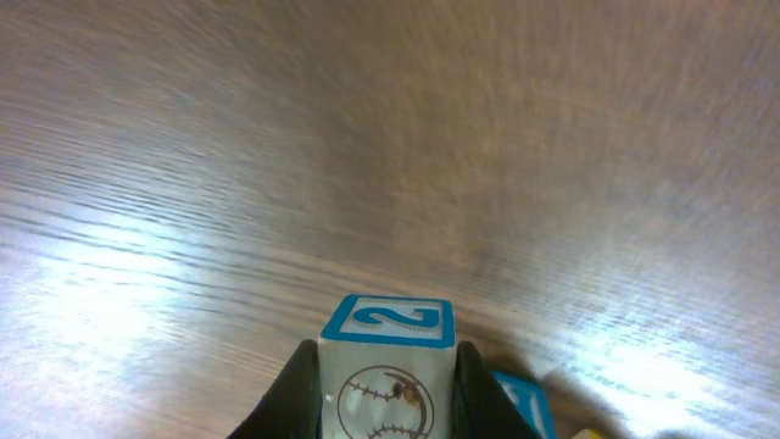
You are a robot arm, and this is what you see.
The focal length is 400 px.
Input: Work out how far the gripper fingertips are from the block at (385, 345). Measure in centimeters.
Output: 1.4 cm.
